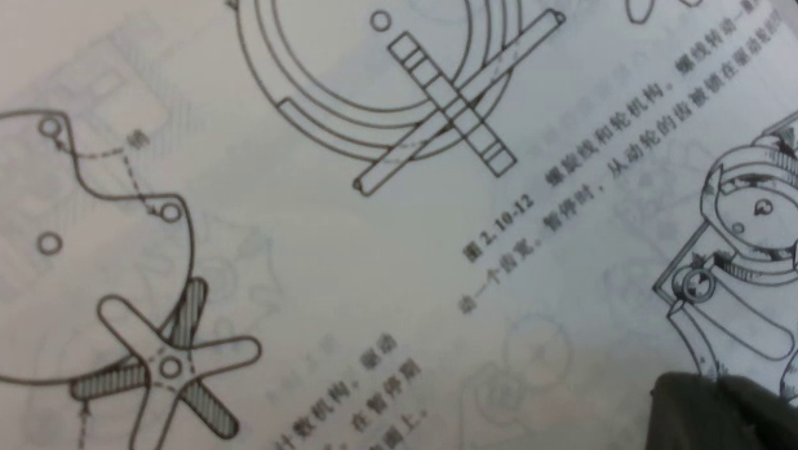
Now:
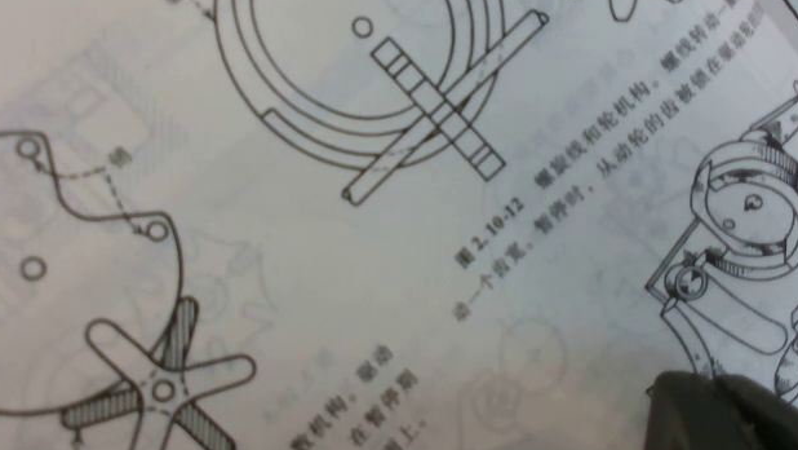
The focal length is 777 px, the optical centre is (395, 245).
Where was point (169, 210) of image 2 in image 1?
[183, 192]
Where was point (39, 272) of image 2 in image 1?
[55, 247]
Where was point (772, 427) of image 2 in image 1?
on the gripper
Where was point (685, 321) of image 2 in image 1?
[691, 323]
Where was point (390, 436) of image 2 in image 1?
[391, 424]
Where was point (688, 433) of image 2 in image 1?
on the gripper
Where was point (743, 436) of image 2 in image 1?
on the gripper
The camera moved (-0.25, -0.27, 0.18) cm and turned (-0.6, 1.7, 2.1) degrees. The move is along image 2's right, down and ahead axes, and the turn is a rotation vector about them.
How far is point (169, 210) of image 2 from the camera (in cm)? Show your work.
In image 1: (183, 192)
Lens distortion: small
Corrected for the turn = (183, 192) rotated by (0.6, -1.7, -2.1) degrees = (156, 192)
Parallax in y = 192 - 210 = -18 px
Pixels from centre = 192 - 245 = -53 px
Depth = (focal length · move down - pixels from centre · move ahead) / parallax = (777 · (-0.27) - (-53) · 0.18) / (-18) = (-209.79 - (-9.54)) / (-18) = -200.25 / (-18) = 11.1 cm
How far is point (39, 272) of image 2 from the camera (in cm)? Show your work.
In image 1: (55, 247)
Lens distortion: small
Corrected for the turn = (55, 247) rotated by (0.6, -1.7, -2.1) degrees = (27, 252)
Parallax in y = 252 - 272 = -20 px
Pixels from centre = 252 - 245 = 7 px
Depth = (focal length · move down - pixels from centre · move ahead) / parallax = (777 · (-0.27) - 7 · 0.18) / (-20) = (-209.79 - 1.26) / (-20) = -211.05 / (-20) = 10.6 cm
